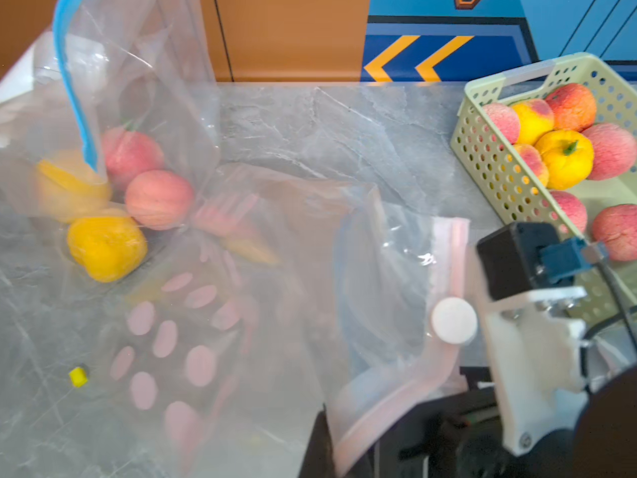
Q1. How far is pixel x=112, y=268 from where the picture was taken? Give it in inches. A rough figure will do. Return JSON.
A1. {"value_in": 13}

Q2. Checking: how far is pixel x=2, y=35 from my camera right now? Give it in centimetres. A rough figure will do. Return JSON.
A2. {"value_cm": 47}

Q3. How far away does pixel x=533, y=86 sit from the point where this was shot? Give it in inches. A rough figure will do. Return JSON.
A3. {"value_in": 17}

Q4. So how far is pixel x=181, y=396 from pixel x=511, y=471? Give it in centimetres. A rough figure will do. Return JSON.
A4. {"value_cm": 27}

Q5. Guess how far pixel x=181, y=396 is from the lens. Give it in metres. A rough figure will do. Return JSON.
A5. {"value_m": 0.32}

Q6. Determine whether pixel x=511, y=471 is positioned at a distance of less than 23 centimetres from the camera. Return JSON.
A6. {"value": true}

